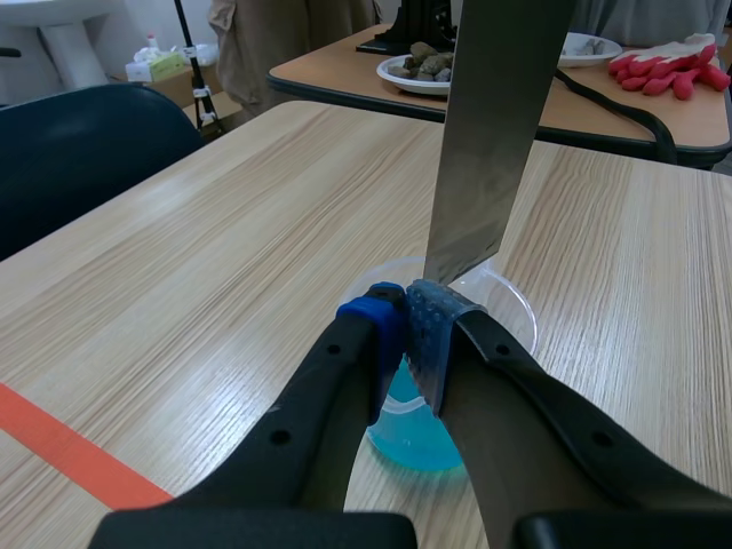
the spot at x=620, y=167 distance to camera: 49.5 centimeters
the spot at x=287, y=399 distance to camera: 8.0 centimeters
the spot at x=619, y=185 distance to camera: 46.5 centimeters
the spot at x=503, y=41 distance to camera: 10.6 centimeters
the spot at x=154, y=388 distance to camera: 29.6 centimeters
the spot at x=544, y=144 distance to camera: 54.3 centimeters
